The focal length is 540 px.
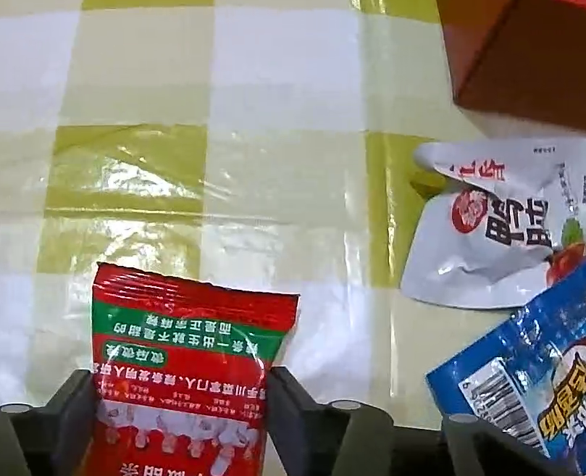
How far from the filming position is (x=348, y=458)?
0.09 meters

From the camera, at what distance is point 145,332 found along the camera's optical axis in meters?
0.15

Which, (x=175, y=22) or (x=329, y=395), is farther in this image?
(x=175, y=22)

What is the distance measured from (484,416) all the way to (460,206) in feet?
0.22

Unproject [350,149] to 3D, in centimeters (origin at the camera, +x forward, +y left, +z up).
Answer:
(18.9, -2.1, 3.1)

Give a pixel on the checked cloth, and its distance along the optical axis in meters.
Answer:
(186, 59), 0.193 meters

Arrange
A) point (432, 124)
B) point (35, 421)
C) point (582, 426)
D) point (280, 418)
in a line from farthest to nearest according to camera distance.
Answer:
point (432, 124), point (582, 426), point (280, 418), point (35, 421)

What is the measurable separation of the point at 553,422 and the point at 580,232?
2.67 inches

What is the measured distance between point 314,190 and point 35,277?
0.10m

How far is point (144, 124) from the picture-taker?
0.602ft

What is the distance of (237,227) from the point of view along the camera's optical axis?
177 mm

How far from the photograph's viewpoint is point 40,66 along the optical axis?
0.612ft

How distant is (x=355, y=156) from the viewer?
189mm

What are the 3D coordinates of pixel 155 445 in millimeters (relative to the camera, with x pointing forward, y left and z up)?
(139, 37, -58)

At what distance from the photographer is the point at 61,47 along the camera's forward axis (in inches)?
7.47

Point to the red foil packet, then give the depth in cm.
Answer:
(182, 408), 14.4 cm

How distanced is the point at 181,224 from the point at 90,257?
1.25 inches

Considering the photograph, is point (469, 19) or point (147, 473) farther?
point (469, 19)

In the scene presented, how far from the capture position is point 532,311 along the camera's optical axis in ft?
0.56
